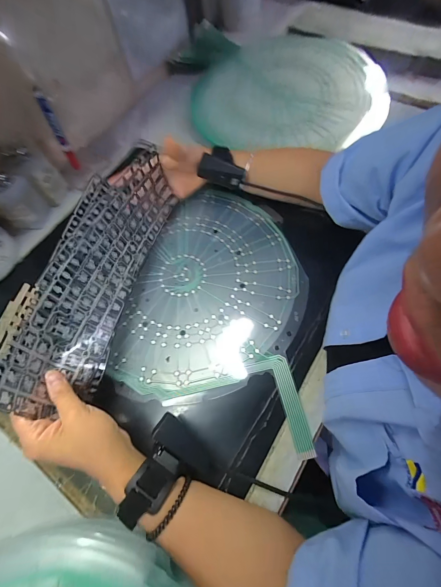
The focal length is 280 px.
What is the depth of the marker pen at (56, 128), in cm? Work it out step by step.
Opposite edges: (35, 87), (77, 170)
Real span across the view ≈ 16.0 cm
Apparent span = √((77 - 35)² + (170 - 87)²) = 93 px
Distance = focal length × real span / apparent span = 280 × 16.0 / 93 = 48.2 cm
